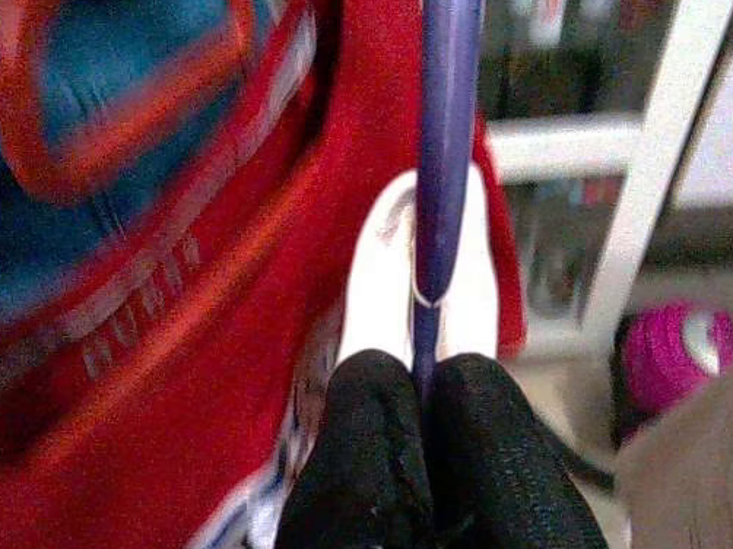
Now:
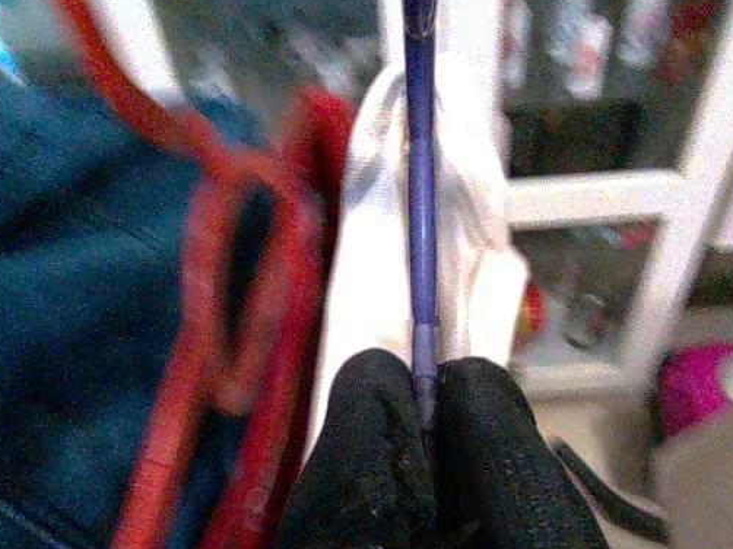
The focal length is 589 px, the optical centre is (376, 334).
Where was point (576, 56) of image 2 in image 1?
[535, 4]
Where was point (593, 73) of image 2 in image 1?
[553, 20]
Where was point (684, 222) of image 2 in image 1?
[642, 178]
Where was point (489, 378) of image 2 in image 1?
on the gripper
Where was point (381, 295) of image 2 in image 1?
moved
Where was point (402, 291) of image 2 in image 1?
moved
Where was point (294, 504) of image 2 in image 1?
on the gripper
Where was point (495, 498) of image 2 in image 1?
on the gripper
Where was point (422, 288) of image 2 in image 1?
moved
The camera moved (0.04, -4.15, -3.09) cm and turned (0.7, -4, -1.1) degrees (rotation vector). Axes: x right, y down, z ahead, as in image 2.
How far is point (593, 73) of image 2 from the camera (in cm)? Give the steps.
Same point in image 1: (553, 20)
Lens distortion: small
Without the rotation = (553, 20) rotated by (-0.7, 4, 1.1) degrees = (604, 26)
Shift in y = 26 − 73 = -47 px
Pixels from centre = 26 − 334 = -308 px
Depth = (focal length × move down − pixels from centre × move ahead) / shift = (589 × (-4.15) − (-308) × (-3.09)) / (-47) = (-2444.35 − 951.72) / (-47) = -3396.07 / (-47) = 72.3 cm
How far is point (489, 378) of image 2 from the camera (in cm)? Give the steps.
Same point in image 1: it moves with the camera, so can't triangulate
Depth by eye ≈ 8.6 cm
